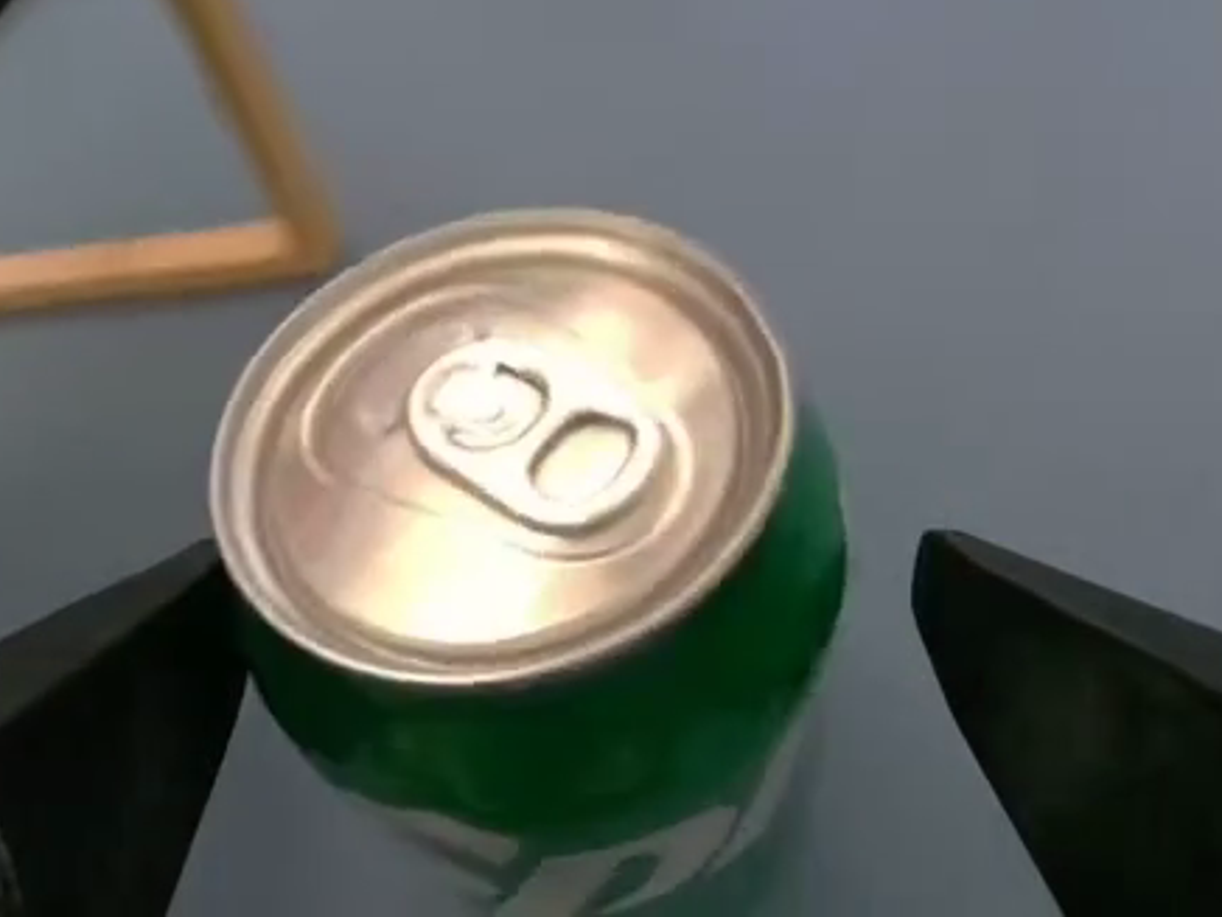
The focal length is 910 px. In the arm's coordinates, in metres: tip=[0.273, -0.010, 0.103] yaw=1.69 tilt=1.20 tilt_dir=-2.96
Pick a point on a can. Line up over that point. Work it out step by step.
Can: at (539, 567)
Going straight down, the gripper lands at: (589, 578)
Gap right in the picture ≈ -0.003 m
Gap up in the picture ≈ -0.019 m
Picture right, in the arm's axes = (cos(yaw), sin(yaw)) = (cos(1.69), sin(1.69)) = (-0.119, 0.993)
Picture up, in the arm's axes = (-sin(yaw), cos(yaw)) = (-0.993, -0.119)
Move = gap right · picture right + gap up · picture up = -0.003 · (-0.119, 0.993) + (-0.019) · (-0.993, -0.119) = (0.019, -0.001) m
Goal = tip + move = (0.273, -0.010) + (0.019, -0.001) = (0.292, -0.011) m
Distance to move = √(0.019² + (-0.001)²) = 0.019 m
Lined up to begin with (within 0.02 m)? 0.019 < 0.02, so yes
